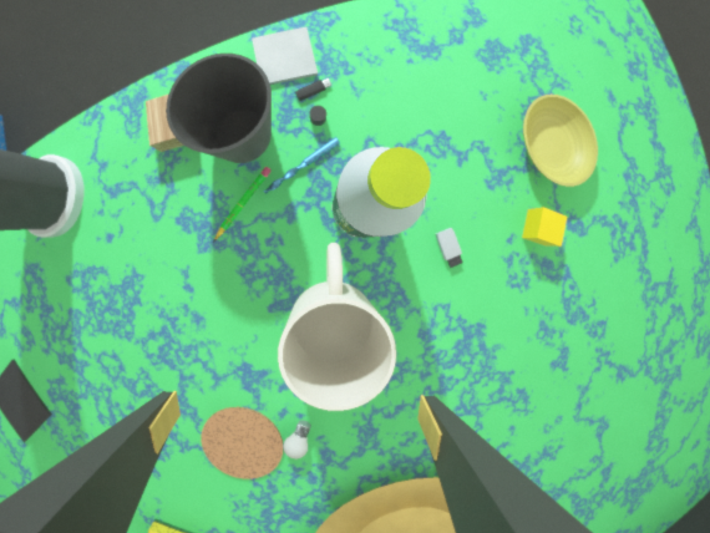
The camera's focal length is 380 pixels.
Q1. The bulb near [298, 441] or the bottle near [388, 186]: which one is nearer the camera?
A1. The bottle.

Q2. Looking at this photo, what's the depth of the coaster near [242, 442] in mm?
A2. 357 millimeters.

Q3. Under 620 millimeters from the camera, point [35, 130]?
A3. Nope.

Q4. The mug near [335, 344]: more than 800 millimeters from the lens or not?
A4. Nope.

